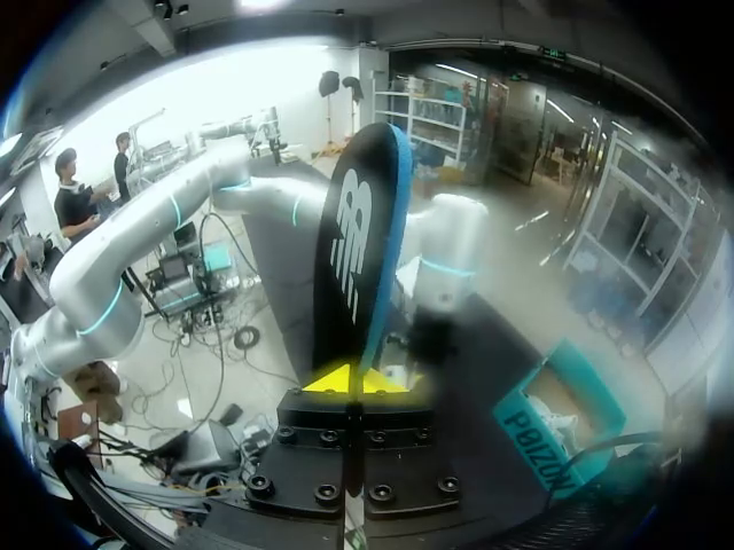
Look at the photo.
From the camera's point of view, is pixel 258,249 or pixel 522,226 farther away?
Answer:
pixel 522,226
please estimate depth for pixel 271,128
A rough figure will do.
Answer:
123 cm
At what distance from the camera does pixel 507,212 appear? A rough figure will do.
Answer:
307 cm
